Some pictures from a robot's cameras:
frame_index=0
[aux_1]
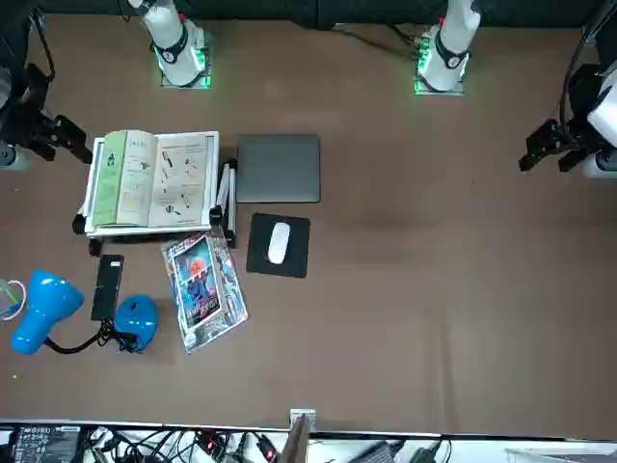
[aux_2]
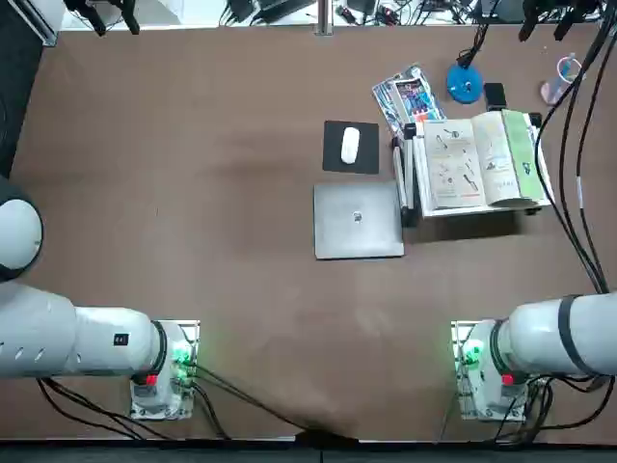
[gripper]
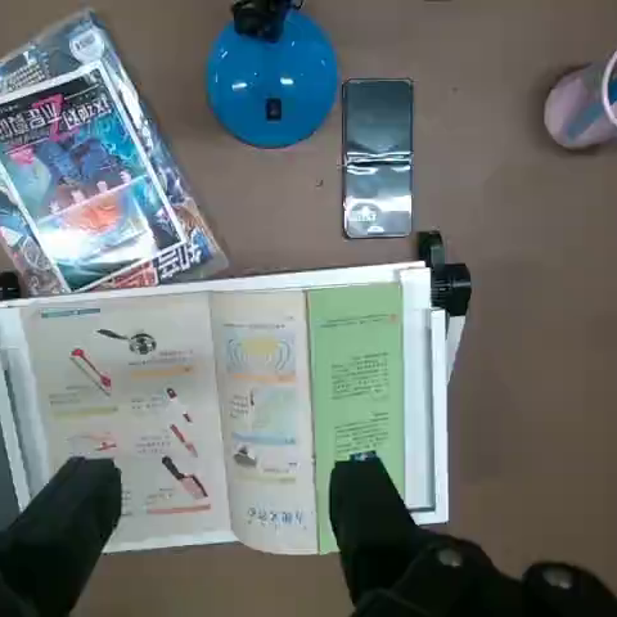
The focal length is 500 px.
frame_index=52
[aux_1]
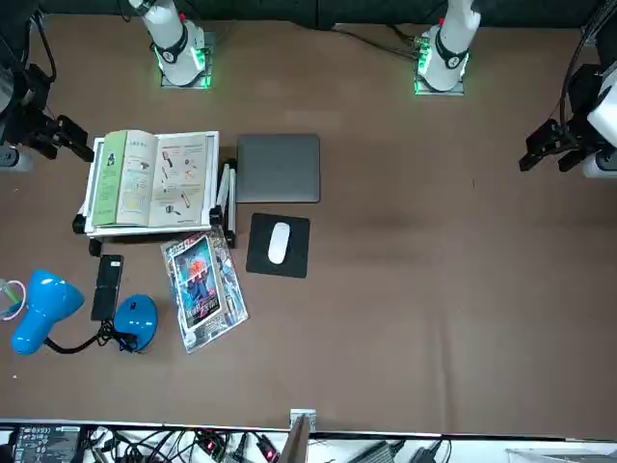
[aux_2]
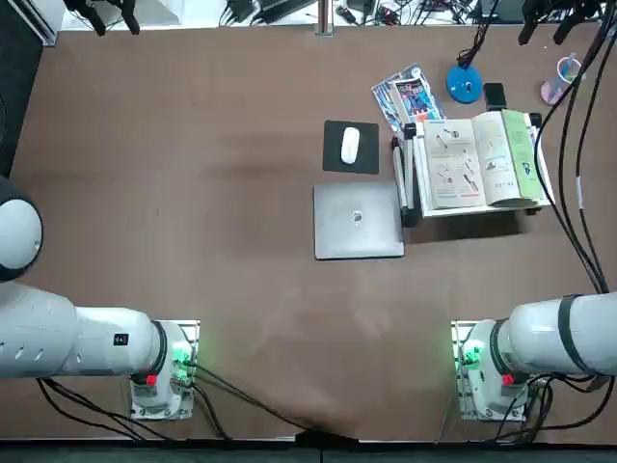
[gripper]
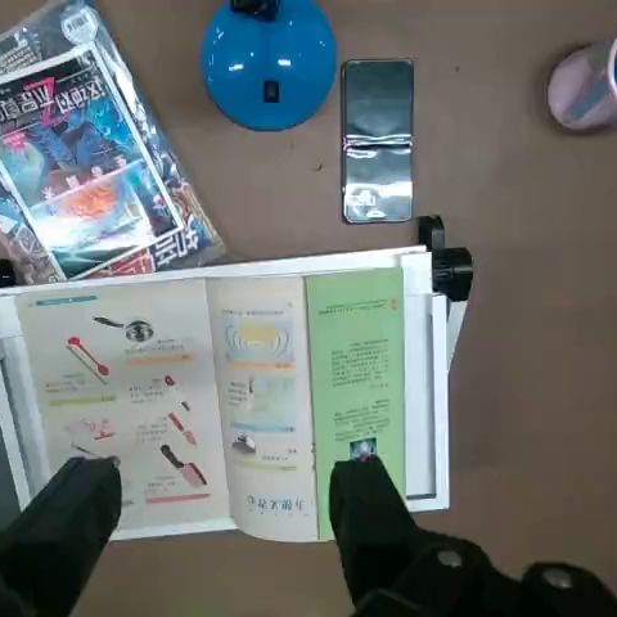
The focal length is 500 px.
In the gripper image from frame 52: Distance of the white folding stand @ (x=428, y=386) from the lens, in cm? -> 47 cm
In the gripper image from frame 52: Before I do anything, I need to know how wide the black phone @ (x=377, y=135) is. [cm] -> 8 cm
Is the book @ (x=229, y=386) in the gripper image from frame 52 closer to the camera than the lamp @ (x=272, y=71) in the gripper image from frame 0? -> Yes
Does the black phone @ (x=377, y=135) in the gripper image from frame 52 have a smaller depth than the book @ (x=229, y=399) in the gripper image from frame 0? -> No
